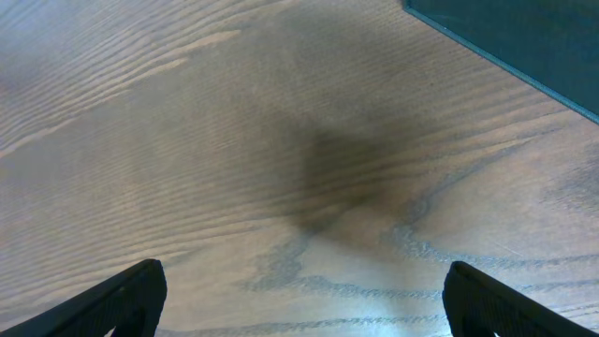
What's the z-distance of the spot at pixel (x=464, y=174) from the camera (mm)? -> 202
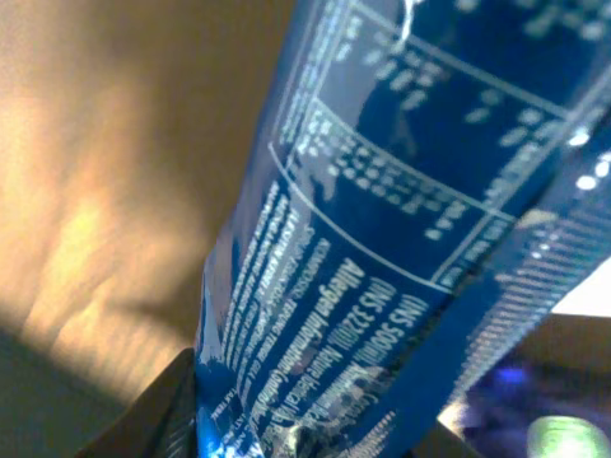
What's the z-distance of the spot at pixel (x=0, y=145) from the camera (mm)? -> 120
